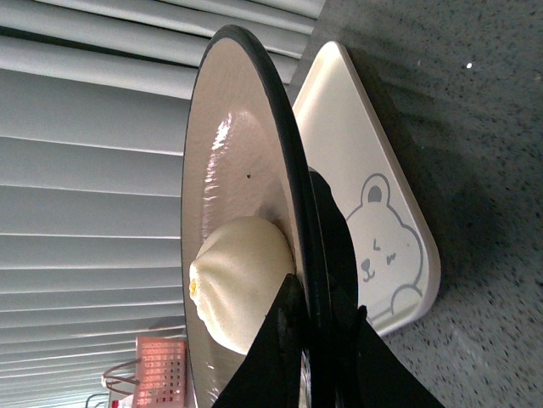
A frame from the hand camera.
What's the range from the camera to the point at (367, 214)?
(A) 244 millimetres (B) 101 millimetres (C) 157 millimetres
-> A
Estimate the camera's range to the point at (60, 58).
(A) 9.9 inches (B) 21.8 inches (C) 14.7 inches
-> C
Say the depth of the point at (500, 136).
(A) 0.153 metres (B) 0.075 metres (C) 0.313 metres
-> A
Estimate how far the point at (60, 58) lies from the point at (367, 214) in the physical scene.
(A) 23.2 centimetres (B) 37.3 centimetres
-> B
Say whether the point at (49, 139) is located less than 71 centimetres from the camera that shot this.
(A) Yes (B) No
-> A
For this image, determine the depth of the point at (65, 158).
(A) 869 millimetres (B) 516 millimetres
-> B
